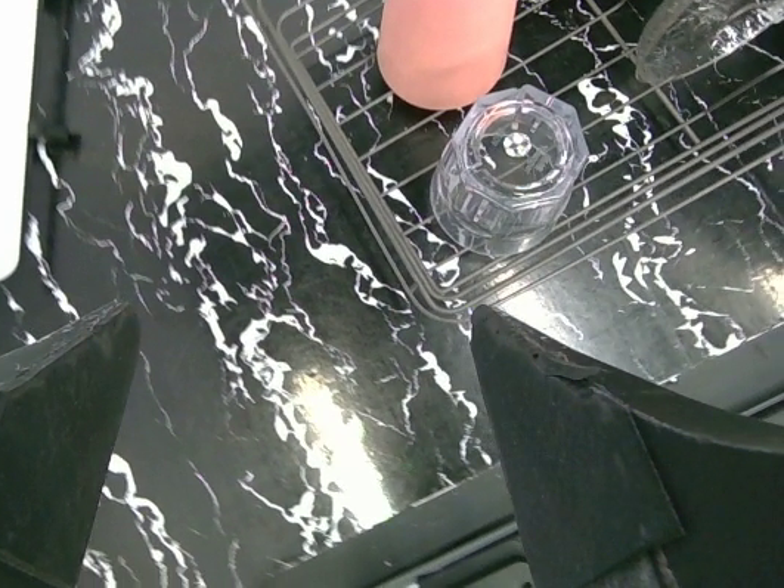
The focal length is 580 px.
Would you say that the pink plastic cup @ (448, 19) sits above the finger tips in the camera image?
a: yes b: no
a
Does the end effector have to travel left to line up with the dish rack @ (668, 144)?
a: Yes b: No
b
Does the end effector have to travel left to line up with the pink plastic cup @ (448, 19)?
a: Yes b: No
b
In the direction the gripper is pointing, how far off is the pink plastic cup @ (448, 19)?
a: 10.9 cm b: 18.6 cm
b
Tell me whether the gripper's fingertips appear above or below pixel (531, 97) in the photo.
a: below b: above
a
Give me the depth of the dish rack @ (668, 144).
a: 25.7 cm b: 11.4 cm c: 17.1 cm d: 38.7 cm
d
